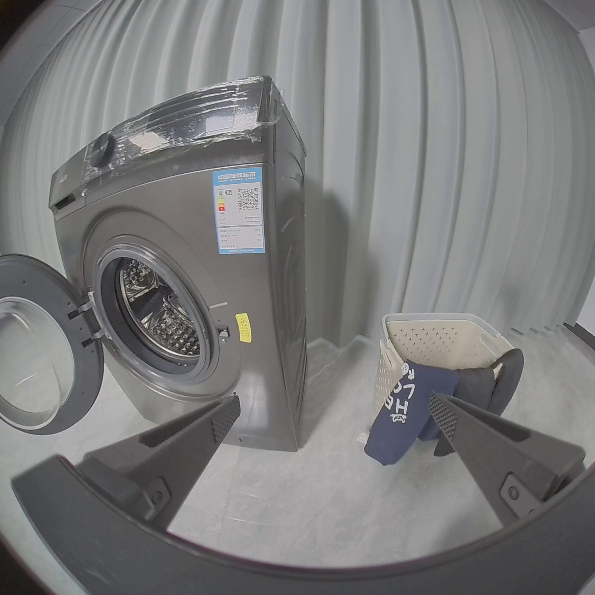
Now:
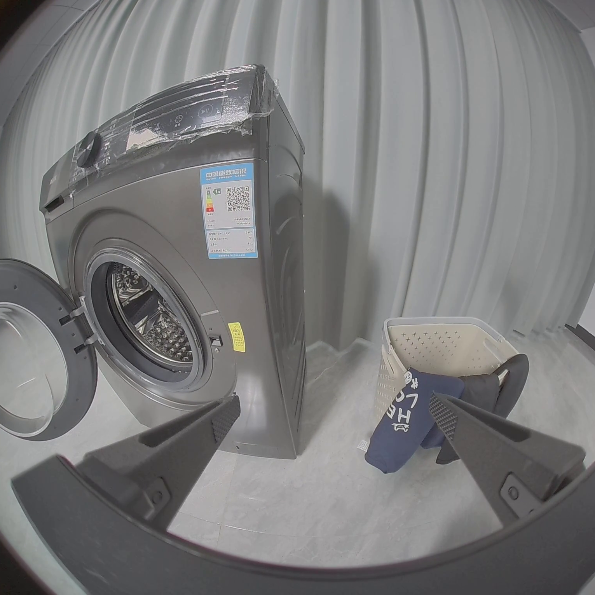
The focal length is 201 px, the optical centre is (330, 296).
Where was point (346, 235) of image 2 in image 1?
[346, 234]
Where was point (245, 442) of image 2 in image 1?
[247, 434]
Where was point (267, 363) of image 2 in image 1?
[272, 353]
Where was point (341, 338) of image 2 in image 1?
[341, 335]
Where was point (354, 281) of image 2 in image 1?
[354, 279]
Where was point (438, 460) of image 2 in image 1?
[436, 453]
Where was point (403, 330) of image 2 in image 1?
[401, 326]
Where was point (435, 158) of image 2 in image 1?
[433, 159]
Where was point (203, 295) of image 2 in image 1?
[212, 289]
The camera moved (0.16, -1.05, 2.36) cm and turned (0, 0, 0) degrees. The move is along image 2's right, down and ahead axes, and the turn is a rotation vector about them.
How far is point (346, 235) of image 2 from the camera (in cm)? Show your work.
In image 1: (346, 234)
Lens distortion: small
With the camera's turn undone = (346, 234) rotated by (0, 0, 0) degrees = (346, 234)
Shift in y = 234 - 235 = -1 px, too small to triangulate
Depth by eye: about 74.0 cm
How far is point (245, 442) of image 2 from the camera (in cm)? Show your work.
In image 1: (247, 434)
Lens distortion: too large to triangulate
Depth by eye: about 45.2 cm
